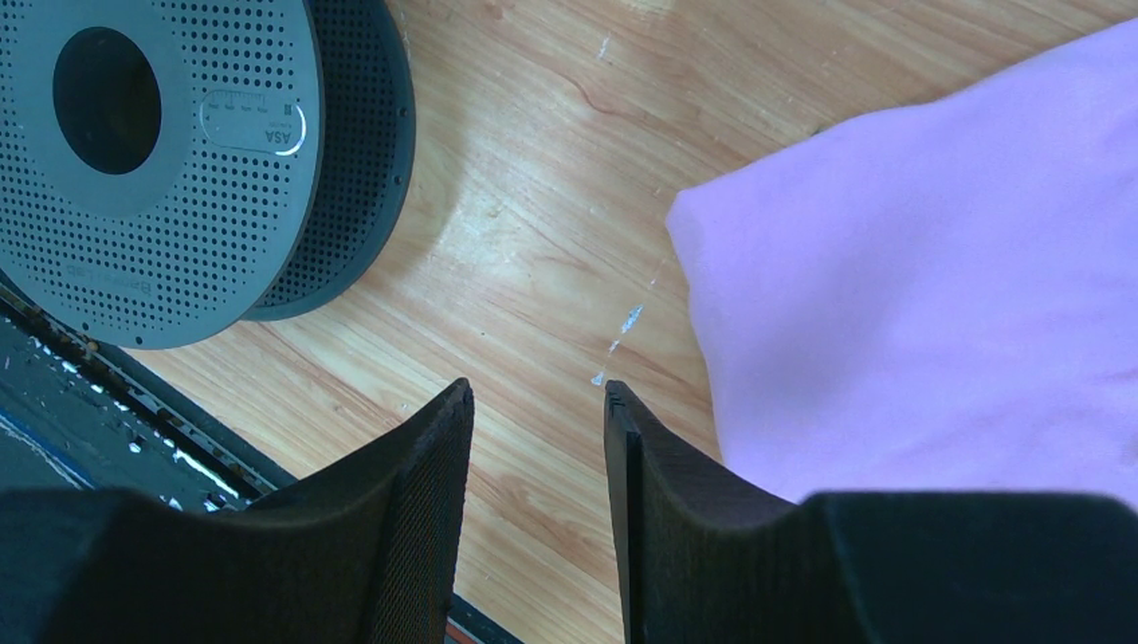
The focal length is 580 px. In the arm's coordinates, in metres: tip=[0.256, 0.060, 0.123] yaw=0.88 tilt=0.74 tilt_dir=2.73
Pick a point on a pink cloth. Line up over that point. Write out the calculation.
Pink cloth: pixel (910, 255)
Where the gripper would land: (612, 322)
Offset right in the picture ≈ 0.108 m
Offset up in the picture ≈ 0.033 m
Picture right, in the arm's axes = (cos(yaw), sin(yaw)) = (cos(0.88), sin(0.88)) = (0.637, 0.771)
Picture up, in the arm's axes = (-sin(yaw), cos(yaw)) = (-0.771, 0.637)
Move = offset right × picture right + offset up × picture up = 0.108 × (0.637, 0.771) + 0.033 × (-0.771, 0.637) = (0.043, 0.104) m
New position = tip + move = (0.256, 0.060) + (0.043, 0.104) = (0.299, 0.164) m
Length of the move = √(0.043² + 0.104²) = 0.113 m
Lined up before the move (within 0.02 m)? 0.113 ≥ 0.02, so no
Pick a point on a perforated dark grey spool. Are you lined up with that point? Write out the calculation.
Perforated dark grey spool: pixel (369, 101)
Where the gripper would land: (612, 322)
Offset right in the picture ≈ -0.113 m
Offset up in the picture ≈ 0.099 m
Picture right, in the arm's axes = (cos(yaw), sin(yaw)) = (cos(0.88), sin(0.88)) = (0.637, 0.771)
Picture up, in the arm's axes = (-sin(yaw), cos(yaw)) = (-0.771, 0.637)
Move = offset right × picture right + offset up × picture up = -0.113 × (0.637, 0.771) + 0.099 × (-0.771, 0.637) = (-0.148, -0.024) m
New position = tip + move = (0.256, 0.060) + (-0.148, -0.024) = (0.108, 0.036) m
Length of the move = √((-0.148)² + (-0.024)²) = 0.150 m
Lined up (within 0.02 m)? 0.150 ≥ 0.02, so no
